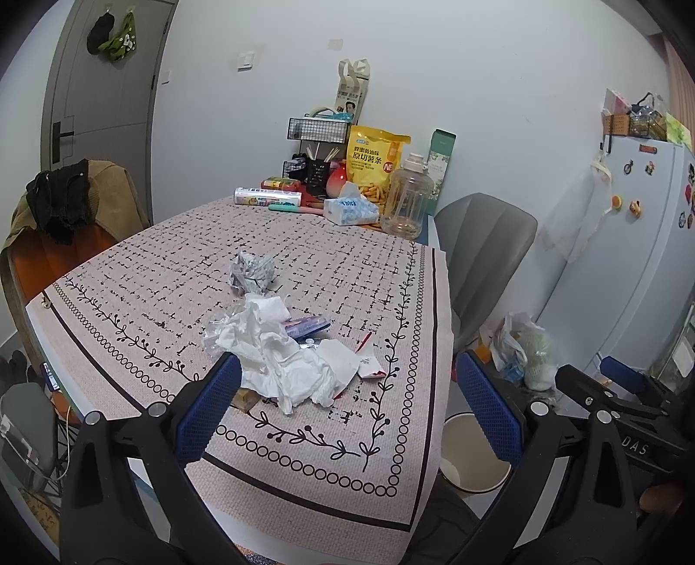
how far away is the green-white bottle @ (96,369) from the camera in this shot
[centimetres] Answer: This image doesn't seem to have a green-white bottle in it.
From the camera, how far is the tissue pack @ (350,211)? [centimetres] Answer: approximately 69.4 cm
